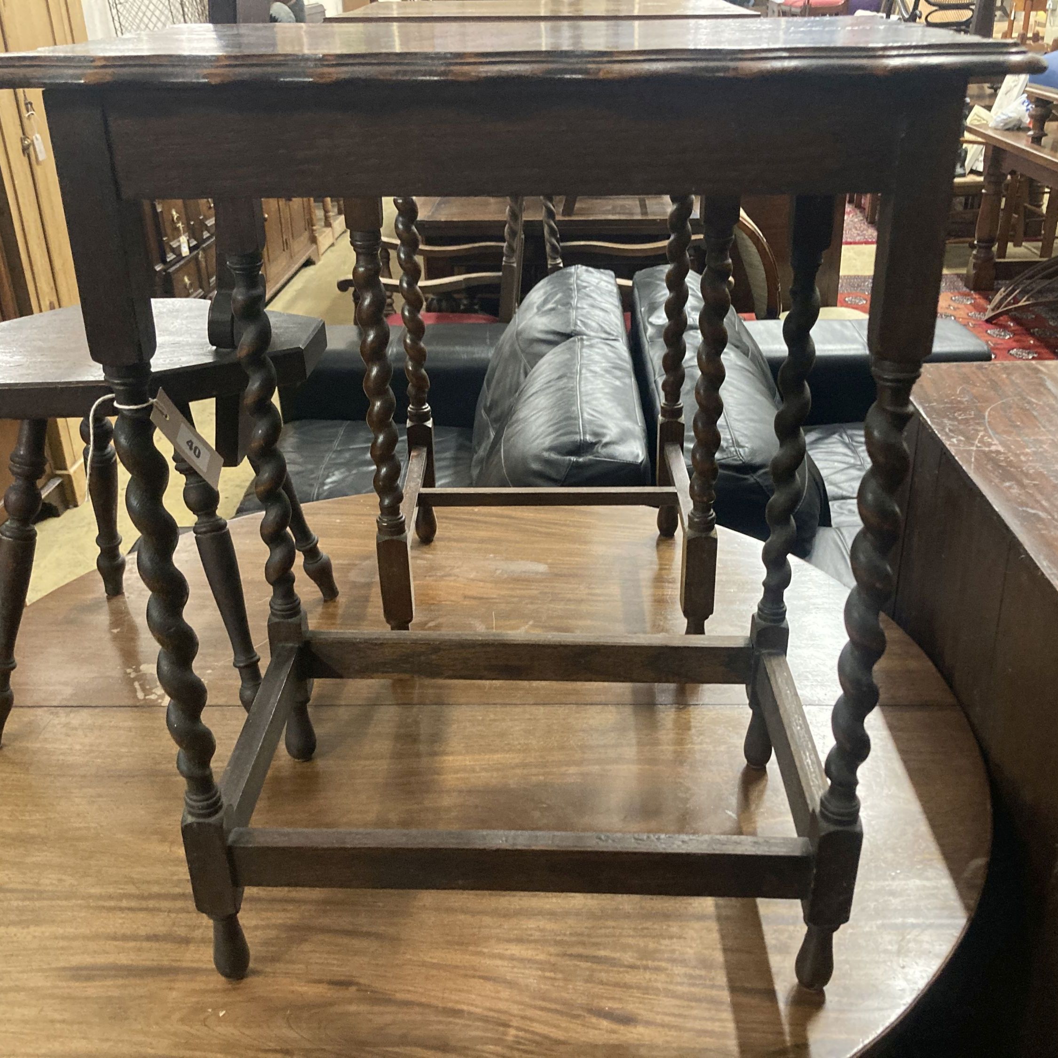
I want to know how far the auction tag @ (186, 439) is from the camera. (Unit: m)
Roughly 1.013 m.
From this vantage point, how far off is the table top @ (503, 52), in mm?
Roughly 793 mm.
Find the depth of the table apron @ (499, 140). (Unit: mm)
It's roughly 820 mm from the lens.
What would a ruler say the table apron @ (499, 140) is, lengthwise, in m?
That's around 0.521 m.
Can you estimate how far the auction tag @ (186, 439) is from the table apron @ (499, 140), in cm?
About 33.8 cm apart.
